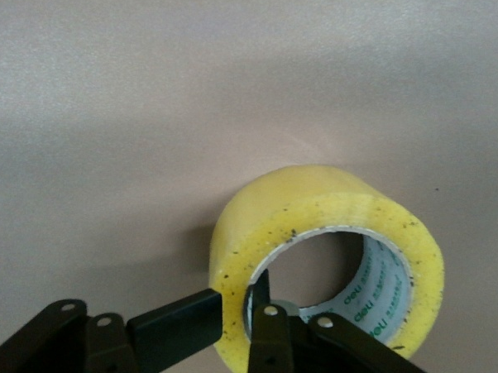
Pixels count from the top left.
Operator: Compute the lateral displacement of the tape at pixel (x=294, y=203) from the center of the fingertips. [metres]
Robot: right 0.025
